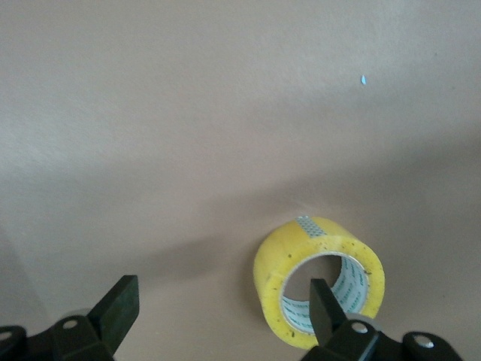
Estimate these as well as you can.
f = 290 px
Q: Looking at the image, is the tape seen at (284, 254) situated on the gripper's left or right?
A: I'd say right.
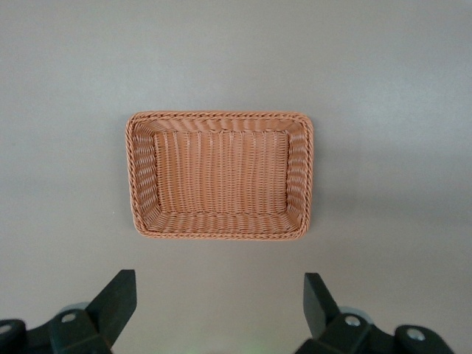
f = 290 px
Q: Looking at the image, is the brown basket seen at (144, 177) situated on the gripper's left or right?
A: I'd say left.
